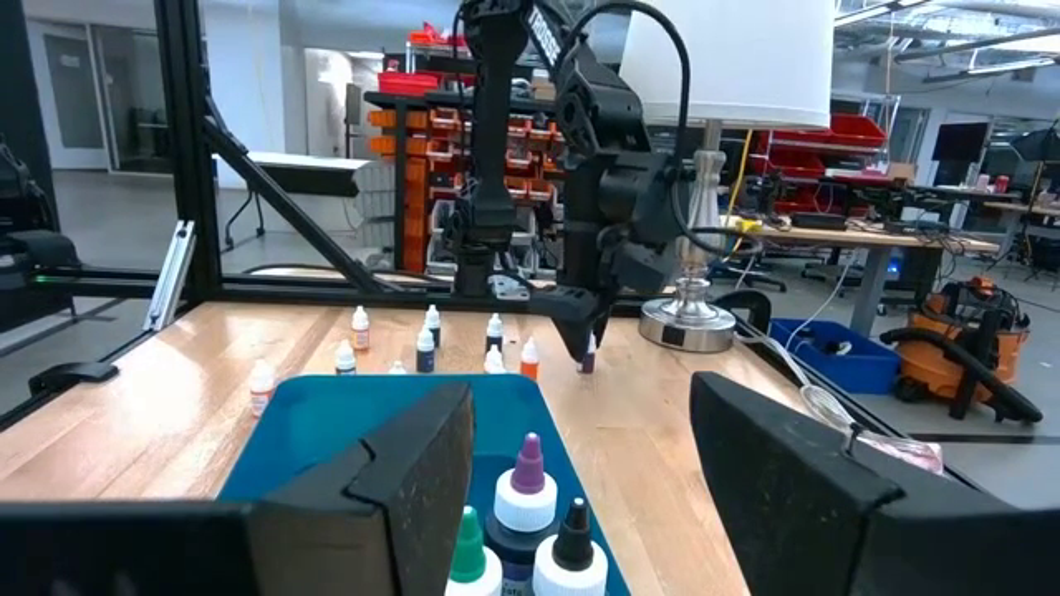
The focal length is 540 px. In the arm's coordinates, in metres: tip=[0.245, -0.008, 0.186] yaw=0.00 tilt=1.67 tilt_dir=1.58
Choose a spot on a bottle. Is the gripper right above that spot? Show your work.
Bottle: at (520, 520)
Where the gripper would land: below the image
Offset right in the image ≈ -0.009 m
Offset up in the image ≈ 0.095 m
Image right, in the arm's axes = (cos(yaw), sin(yaw)) = (cos(0.00), sin(0.00)) = (1.000, 0.000)
Image up, in the arm's axes = (-sin(yaw), cos(yaw)) = (0.000, 1.000)
Move = offset right * image right + offset up * image up = -0.009 * (1.000, 0.000) + 0.095 * (0.000, 1.000) = (-0.009, 0.095) m
Goal = tip + move = (0.245, -0.008) + (-0.009, 0.095) = (0.236, 0.087) m
Distance to move = sqrt((-0.009)^2 + 0.095^2) = 0.095 m
Lined up (within 0.02 m)? 0.095 >= 0.02, so no
